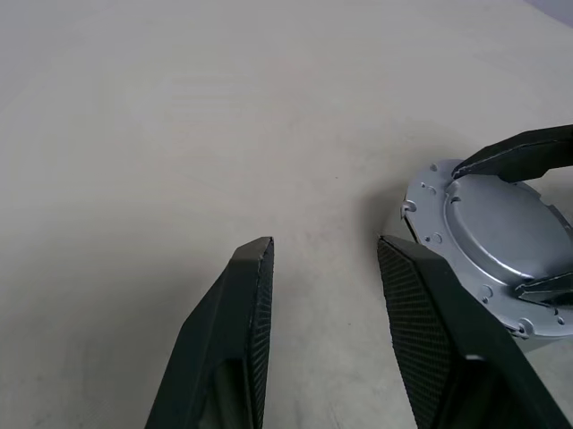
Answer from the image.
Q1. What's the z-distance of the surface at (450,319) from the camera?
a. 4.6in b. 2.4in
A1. b

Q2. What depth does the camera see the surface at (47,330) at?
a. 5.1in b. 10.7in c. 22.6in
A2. a

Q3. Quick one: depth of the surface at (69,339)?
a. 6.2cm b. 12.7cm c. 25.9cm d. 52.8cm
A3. b

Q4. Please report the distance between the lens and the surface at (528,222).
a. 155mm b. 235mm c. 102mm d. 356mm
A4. a

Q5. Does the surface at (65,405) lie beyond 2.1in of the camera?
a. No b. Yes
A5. b

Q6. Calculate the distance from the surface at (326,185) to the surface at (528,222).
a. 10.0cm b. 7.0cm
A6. a

